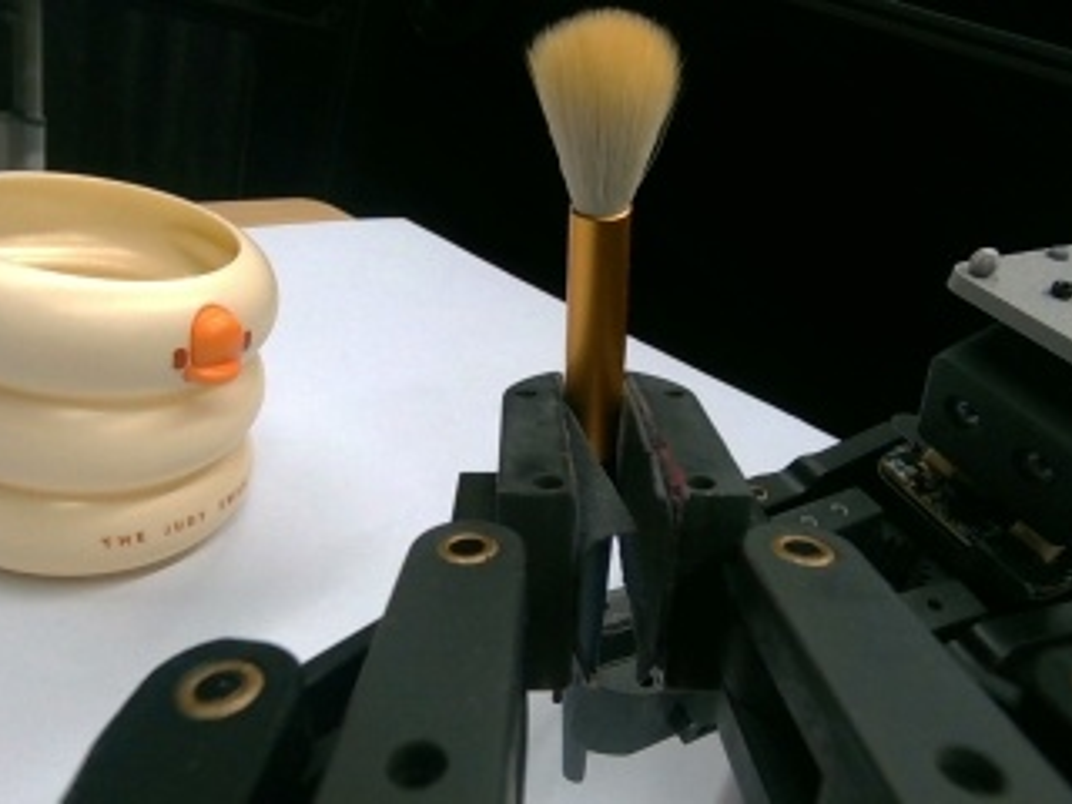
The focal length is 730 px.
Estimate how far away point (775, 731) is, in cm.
7.0
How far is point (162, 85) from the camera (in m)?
2.020
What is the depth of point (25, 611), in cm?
20.9
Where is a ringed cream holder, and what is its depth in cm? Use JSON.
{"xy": [72, 293], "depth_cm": 17.9}
